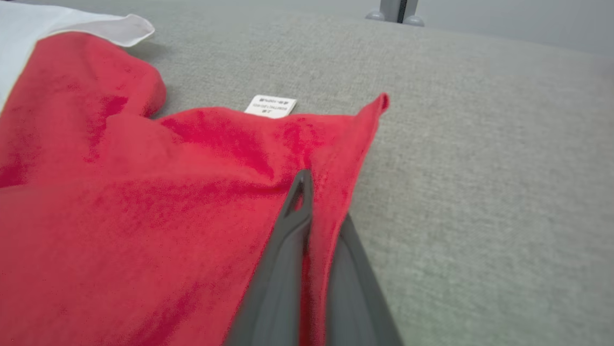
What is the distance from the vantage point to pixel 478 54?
0.574 feet

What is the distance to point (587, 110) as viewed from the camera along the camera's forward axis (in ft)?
0.447

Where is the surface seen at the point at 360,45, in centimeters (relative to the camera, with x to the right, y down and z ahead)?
(3.8, -9.3, 18.6)

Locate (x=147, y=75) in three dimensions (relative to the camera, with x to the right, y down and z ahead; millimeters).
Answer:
(-86, -53, 141)

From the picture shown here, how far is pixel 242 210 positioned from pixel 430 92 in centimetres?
12.4

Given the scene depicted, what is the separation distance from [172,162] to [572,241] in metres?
0.161

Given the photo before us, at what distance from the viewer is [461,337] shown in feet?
0.265

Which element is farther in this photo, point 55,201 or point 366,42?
point 366,42

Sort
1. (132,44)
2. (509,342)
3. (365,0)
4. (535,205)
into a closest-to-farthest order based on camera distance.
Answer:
1. (509,342)
2. (535,205)
3. (132,44)
4. (365,0)

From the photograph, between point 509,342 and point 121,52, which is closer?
point 509,342

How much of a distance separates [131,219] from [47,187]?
0.037 meters

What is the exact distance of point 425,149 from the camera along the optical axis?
0.403 ft

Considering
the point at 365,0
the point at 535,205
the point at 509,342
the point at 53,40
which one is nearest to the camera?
the point at 509,342

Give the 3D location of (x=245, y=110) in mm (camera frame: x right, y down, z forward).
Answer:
(-33, -34, 143)

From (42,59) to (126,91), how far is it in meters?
0.043

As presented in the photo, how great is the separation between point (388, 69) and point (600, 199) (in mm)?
123

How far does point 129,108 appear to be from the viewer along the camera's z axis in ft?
0.421

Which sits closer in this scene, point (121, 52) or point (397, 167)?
point (397, 167)

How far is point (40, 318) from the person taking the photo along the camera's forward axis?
0.075 metres

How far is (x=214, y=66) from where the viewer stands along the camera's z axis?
6.93 inches

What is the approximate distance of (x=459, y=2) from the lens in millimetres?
395

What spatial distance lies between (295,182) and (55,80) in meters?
0.134

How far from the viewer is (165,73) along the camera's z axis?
0.174 metres
